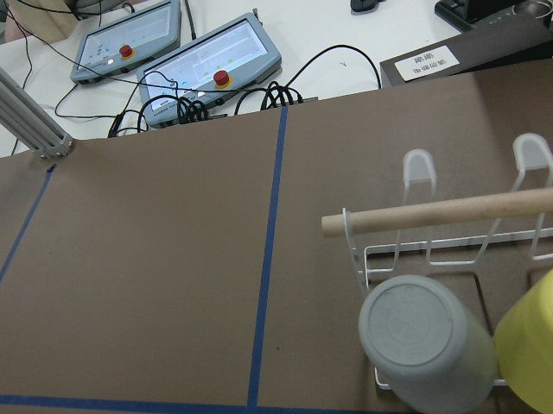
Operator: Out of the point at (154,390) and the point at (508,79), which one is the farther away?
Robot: the point at (508,79)
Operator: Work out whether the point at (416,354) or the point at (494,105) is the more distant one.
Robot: the point at (494,105)
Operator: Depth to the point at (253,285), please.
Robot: around 17.1 in
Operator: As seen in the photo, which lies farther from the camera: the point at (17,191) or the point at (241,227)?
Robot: the point at (17,191)
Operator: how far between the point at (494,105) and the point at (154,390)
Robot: around 19.3 in
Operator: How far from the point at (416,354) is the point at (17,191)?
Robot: around 27.0 in
